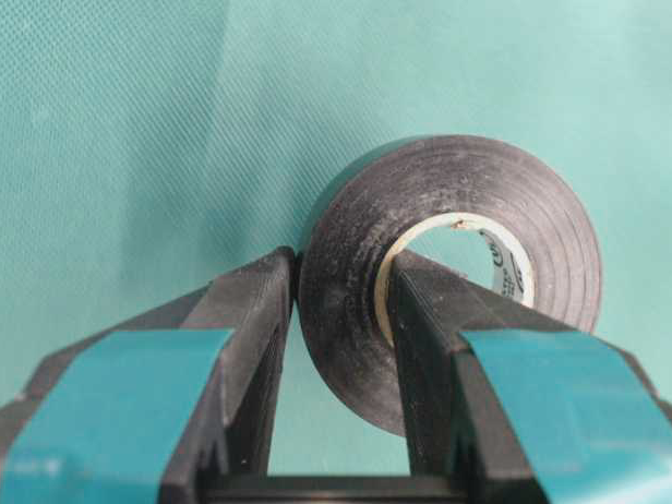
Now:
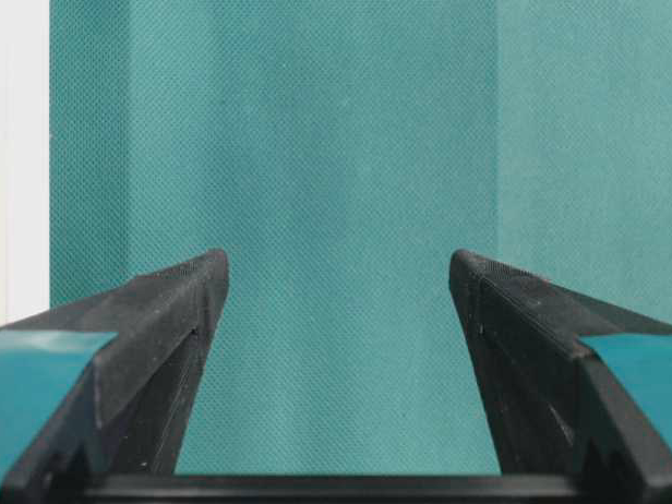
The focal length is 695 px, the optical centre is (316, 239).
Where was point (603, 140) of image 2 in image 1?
[330, 133]
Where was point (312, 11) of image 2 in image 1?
out of view
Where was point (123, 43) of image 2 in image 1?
out of view
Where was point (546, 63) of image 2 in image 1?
[278, 34]
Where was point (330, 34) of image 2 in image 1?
out of view
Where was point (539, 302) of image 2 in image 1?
on the gripper
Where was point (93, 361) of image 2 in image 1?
on the gripper
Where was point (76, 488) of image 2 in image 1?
on the gripper
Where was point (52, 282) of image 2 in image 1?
out of view
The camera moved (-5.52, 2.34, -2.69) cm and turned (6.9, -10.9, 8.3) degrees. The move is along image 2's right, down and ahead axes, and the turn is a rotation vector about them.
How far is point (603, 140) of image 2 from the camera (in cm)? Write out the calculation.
Same point in image 1: (330, 133)
Lens distortion: small
With the camera's turn undone = (330, 133) rotated by (-6.9, 10.9, -8.3) degrees = (453, 206)
Shift in x = 453 - 603 = -150 px
Pixels from centre = 453 - 316 = 137 px
Depth = (focal length * move right - pixels from centre * move ahead) / shift = (695 * (-5.52) - 137 * (-2.69)) / (-150) = (-3836.4 - (-368.53)) / (-150) = -3467.87 / (-150) = 23.1 cm
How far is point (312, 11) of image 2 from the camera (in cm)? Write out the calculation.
Same point in image 1: out of view, so can't triangulate
Depth by eye ~ 22.6 cm
